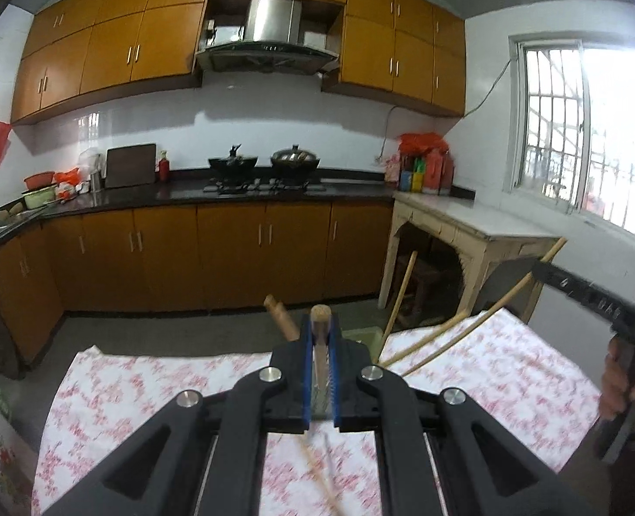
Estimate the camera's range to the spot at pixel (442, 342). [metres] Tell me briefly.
The spot at pixel (442, 342) lies at roughly 0.60 m from the camera.
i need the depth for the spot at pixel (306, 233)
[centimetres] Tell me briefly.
The distance between the lens and the spot at pixel (306, 233) is 156 cm.
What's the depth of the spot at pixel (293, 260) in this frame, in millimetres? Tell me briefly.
The distance from the camera to the spot at pixel (293, 260) is 1607 mm.
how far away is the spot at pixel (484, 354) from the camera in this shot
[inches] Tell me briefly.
Relative to the camera, the spot at pixel (484, 354) sits at a depth of 22 in.
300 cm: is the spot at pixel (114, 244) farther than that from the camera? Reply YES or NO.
NO.
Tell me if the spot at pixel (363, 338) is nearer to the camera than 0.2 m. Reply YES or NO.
NO.
